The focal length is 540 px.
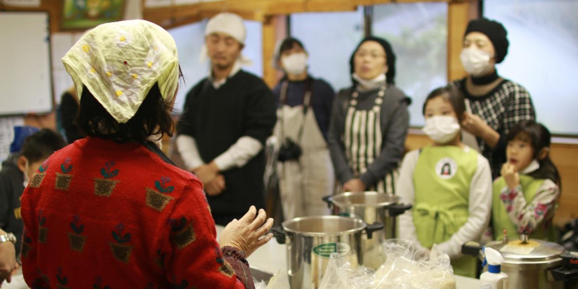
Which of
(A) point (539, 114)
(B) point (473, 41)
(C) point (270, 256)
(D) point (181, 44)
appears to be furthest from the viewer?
(D) point (181, 44)

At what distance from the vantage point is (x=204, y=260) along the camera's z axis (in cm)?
98

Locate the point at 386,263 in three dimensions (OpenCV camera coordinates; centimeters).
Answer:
(30, 36, 162)

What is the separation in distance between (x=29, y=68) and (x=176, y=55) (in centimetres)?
385

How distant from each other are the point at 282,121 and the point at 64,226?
10.7ft

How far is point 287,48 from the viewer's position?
14.0 ft

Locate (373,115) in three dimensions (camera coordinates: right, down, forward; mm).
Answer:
(468, -161, 3000)

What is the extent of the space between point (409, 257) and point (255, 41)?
3949 mm

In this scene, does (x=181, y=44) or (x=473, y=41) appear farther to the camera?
(x=181, y=44)

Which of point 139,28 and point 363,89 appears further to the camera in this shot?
point 363,89

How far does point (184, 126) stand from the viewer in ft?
10.1

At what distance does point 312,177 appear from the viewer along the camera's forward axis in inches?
166

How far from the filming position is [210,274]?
987 mm

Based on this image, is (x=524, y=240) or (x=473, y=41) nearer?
(x=524, y=240)

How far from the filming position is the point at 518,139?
94.2 inches

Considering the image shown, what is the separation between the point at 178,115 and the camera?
1.13 meters

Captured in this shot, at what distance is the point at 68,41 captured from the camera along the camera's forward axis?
4594mm

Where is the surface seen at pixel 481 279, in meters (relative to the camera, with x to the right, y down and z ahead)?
(0.50, 0.35, 1.41)

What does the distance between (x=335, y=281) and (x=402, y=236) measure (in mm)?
1061

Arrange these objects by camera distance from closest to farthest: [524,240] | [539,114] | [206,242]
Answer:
[206,242]
[524,240]
[539,114]

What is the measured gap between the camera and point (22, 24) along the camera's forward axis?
14.1ft

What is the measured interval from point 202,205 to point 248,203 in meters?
1.96

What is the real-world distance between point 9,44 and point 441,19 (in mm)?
3334
